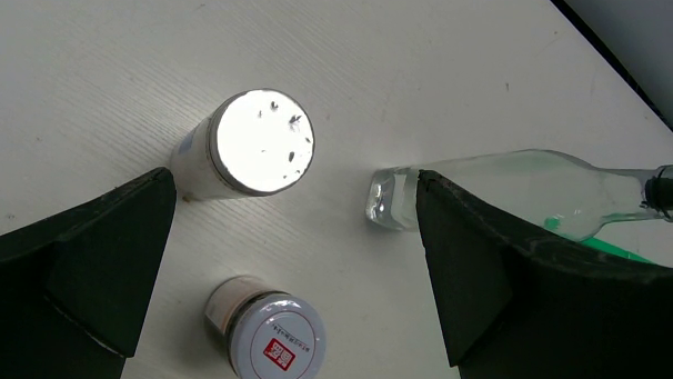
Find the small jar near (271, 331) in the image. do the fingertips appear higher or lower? higher
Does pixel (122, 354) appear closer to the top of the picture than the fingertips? no
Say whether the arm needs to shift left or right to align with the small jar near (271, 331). left
